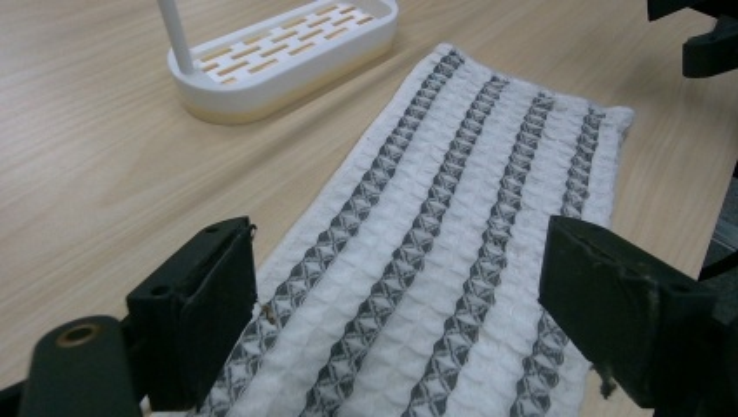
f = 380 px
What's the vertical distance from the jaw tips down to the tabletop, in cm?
The tips are 6.3 cm up.
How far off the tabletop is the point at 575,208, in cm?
Its height is 0.0 cm.
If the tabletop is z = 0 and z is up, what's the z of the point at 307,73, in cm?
It's 1.7 cm up.
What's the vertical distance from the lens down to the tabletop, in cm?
It's 15.8 cm up.
